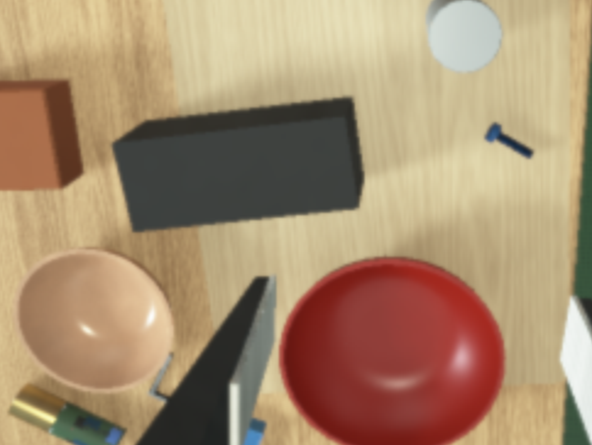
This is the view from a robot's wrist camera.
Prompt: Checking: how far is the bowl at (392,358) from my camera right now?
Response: About 44.3 centimetres.

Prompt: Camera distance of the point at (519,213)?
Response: About 39.8 centimetres.

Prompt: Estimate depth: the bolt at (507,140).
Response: About 37.5 centimetres.

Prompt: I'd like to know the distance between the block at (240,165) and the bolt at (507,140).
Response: About 14.5 centimetres.

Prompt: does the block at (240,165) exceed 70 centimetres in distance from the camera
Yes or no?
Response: No.

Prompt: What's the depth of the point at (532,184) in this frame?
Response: About 39.0 centimetres.

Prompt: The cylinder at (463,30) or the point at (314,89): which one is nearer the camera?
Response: The cylinder at (463,30).

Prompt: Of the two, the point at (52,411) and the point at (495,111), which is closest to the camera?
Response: The point at (495,111).

